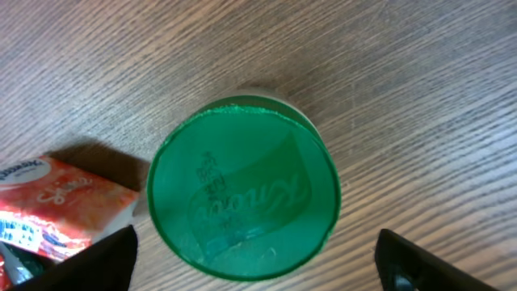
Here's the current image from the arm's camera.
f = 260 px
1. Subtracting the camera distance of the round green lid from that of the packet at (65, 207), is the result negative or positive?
Positive.
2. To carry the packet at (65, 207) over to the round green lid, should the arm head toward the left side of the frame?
No.
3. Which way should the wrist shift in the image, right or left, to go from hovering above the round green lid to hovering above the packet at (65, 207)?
Left.
